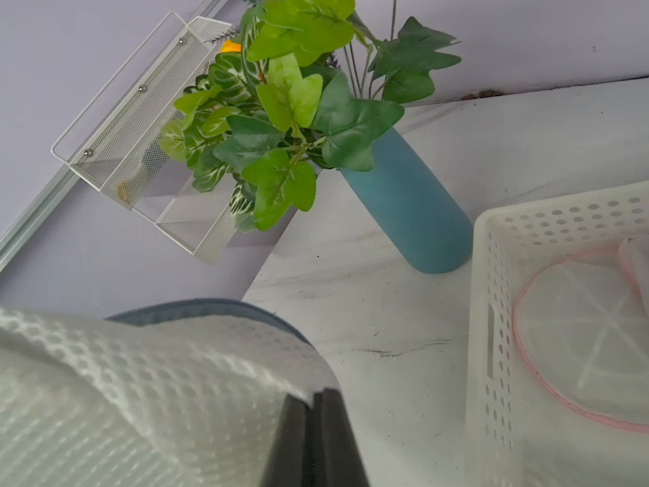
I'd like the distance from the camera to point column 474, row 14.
approx. 0.497 m
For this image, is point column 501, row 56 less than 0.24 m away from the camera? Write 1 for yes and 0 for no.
0
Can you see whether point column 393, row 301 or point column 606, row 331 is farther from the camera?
point column 393, row 301
